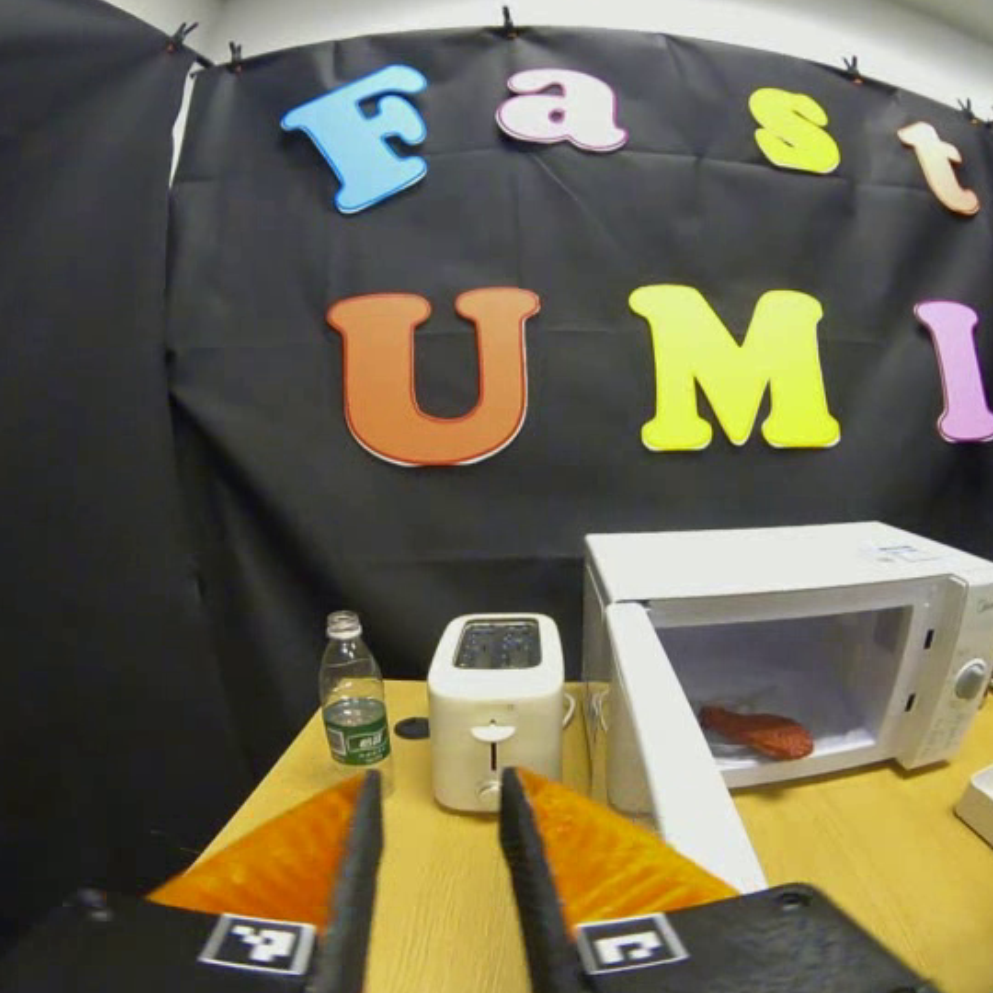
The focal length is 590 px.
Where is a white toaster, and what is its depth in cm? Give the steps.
Position in the image: (493, 708)
Opposite edges: (428, 717), (566, 712)
Span in the image = √((566 − 428)² + (717 − 712)²) = 138 px
True span ≈ 11.6 cm
Depth = focal length × true span ÷ span in the image = 590 × 11.6 ÷ 138 = 49.6 cm
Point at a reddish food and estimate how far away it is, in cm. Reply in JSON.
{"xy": [756, 734], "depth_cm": 48.2}
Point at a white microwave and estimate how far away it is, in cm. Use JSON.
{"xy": [798, 644], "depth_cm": 61.3}
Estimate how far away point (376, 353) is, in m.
0.825
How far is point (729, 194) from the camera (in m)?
0.777
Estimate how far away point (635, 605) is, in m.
0.416
